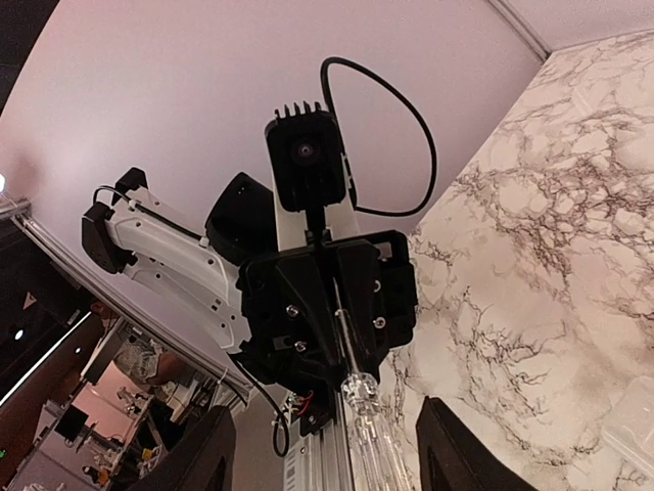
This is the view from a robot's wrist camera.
(1) How far away does the surface at [568, 432] sit from the point where this was shot (metres)? No need to be exact. Reply in plain English.
Solution: That's 0.18m.
(2) Along the camera's optical axis, how much farther is the surface at [151, 98] than the surface at [353, 270] (metres)? No need to be exact. Reply in plain English.
Solution: Around 0.43m, I think.
(3) Find the distance between the surface at [48, 360] and the camera. (Unit: metres) No need to be exact. Reply in plain English.
Solution: The camera is 3.22m from the surface at [48, 360].
(4) Guess how far the surface at [362, 174] is from the lens. (Unit: metres) No need to be exact. Reply in plain English.
Solution: The camera is 0.66m from the surface at [362, 174].
(5) Which one is less deep in the scene, the surface at [340, 354] or the surface at [554, 125]? Reply in plain English.
Solution: The surface at [340, 354] is in front.
